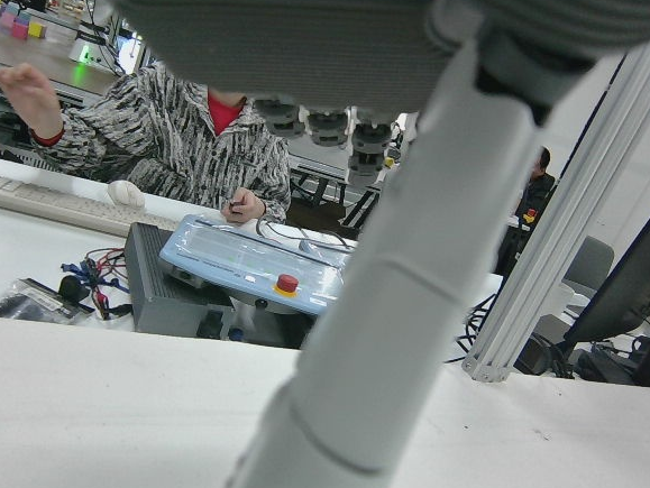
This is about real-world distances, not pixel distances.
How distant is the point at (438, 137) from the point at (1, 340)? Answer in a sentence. The point at (1, 340) and the point at (438, 137) sit about 48.2 cm from each other.
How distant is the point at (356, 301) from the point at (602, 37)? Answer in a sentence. The point at (602, 37) and the point at (356, 301) sit about 4.9 cm from each other.
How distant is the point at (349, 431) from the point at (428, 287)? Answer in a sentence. The point at (428, 287) and the point at (349, 431) sit about 2.6 cm from each other.
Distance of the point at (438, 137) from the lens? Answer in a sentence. The distance between the camera and the point at (438, 137) comes out to 8.0 cm.
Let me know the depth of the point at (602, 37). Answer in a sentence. The point at (602, 37) has a depth from the camera of 6.7 cm.
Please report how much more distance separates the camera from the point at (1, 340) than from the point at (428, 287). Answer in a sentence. From the viewpoint, the point at (1, 340) is farther than the point at (428, 287) by approximately 37.0 cm.
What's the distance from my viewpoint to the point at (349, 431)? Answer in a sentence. The depth of the point at (349, 431) is 8.2 cm.
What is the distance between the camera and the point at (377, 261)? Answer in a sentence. In this image, the depth of the point at (377, 261) is roughly 8.0 cm.
